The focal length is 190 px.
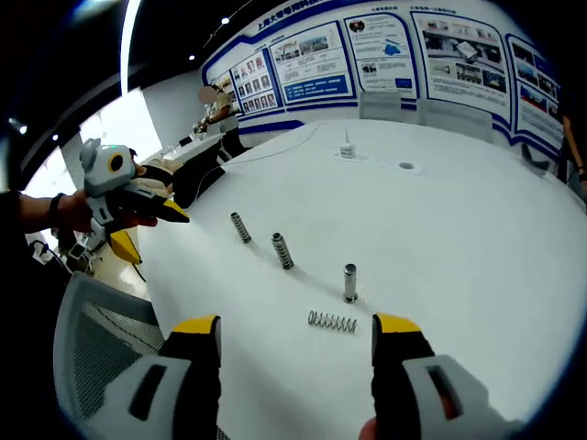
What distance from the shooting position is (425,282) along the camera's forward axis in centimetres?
19.2

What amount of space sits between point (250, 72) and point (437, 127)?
312.9 centimetres

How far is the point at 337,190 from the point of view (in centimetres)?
39.1

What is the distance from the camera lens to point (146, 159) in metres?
3.01

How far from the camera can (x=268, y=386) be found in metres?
0.14

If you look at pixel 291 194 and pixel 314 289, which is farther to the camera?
pixel 291 194

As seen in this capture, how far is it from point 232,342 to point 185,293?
12.9 centimetres

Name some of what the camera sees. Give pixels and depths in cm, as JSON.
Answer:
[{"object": "small coiled steel spring", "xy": [333, 321], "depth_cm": 19.1}, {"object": "still-bare short metal pin", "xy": [350, 282], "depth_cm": 17.8}]

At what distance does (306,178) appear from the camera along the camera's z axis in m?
0.47

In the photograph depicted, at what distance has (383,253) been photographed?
245 mm

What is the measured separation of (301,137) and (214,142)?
1.57m

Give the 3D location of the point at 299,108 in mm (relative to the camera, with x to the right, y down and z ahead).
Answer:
(32, -1725, 2438)

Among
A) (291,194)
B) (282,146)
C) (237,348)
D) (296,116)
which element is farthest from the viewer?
(296,116)

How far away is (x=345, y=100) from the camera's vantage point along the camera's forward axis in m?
1.94

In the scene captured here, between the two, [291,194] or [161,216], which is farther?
[291,194]

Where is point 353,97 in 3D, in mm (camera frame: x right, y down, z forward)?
(665, -1530, 1841)

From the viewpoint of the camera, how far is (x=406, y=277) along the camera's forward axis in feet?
0.68

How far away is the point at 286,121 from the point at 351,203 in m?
2.94
